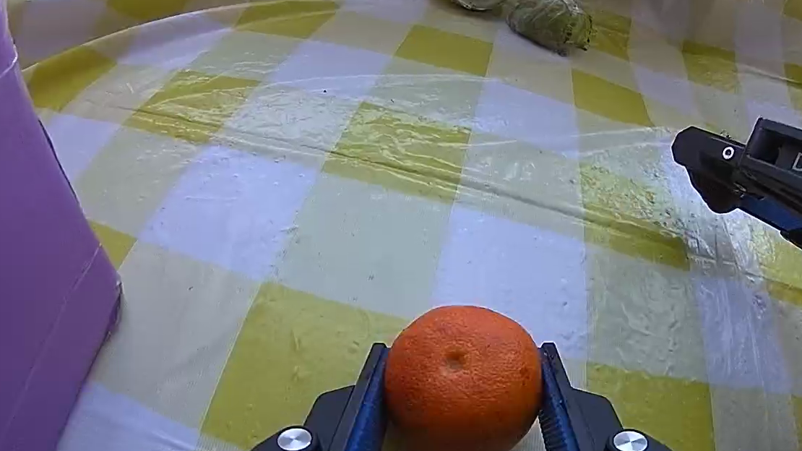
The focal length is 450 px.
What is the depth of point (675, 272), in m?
0.19
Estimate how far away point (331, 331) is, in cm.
13.4
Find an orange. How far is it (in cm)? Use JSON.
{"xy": [461, 383], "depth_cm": 9.7}
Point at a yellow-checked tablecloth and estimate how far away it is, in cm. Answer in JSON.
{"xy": [355, 217], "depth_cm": 16.4}
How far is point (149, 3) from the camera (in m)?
0.20
